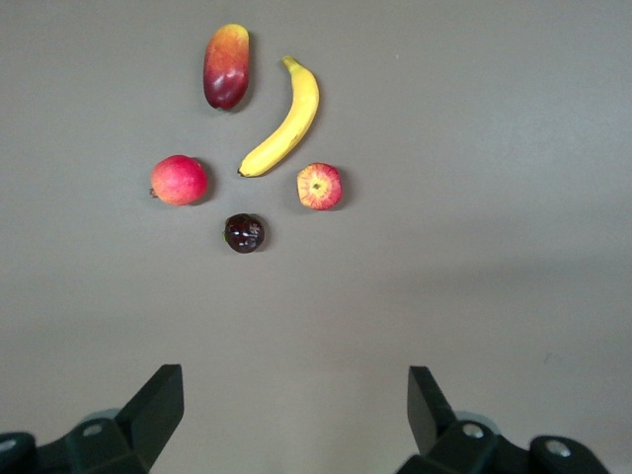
Prompt: Is the apple at 319,185 less than 30in from the gripper's fingertips?
Response: Yes.

